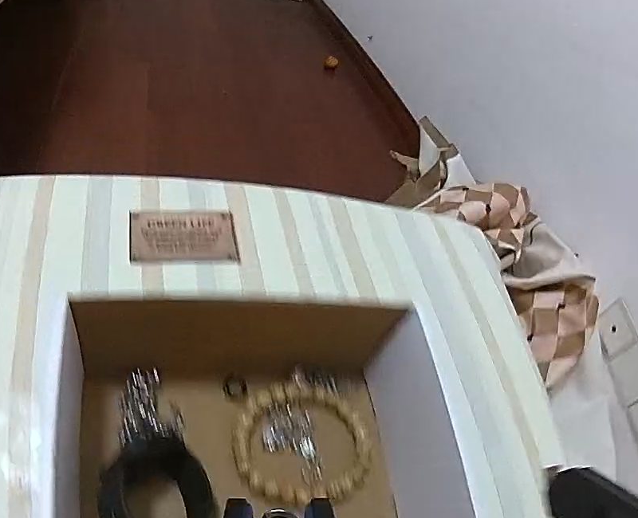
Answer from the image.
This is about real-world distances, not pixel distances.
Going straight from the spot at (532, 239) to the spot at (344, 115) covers 76 cm.
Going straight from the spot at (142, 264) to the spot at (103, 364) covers 9 cm.
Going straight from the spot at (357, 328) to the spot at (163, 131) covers 103 cm.
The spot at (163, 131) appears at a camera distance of 114 cm.
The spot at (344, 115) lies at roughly 145 cm from the camera.
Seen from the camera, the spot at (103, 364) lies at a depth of 23 cm.
